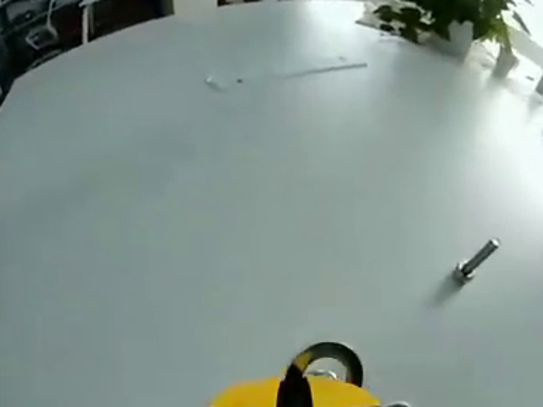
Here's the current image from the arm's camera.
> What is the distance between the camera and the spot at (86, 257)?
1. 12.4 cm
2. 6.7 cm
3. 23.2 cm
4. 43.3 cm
3
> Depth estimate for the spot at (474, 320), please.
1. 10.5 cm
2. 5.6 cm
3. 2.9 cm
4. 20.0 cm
4
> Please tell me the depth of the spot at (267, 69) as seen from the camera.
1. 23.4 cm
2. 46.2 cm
2
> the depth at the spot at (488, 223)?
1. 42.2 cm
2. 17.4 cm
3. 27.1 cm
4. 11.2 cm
3
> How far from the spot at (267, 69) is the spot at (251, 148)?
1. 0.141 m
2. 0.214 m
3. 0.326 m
2
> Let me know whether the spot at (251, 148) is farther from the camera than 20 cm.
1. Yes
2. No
1
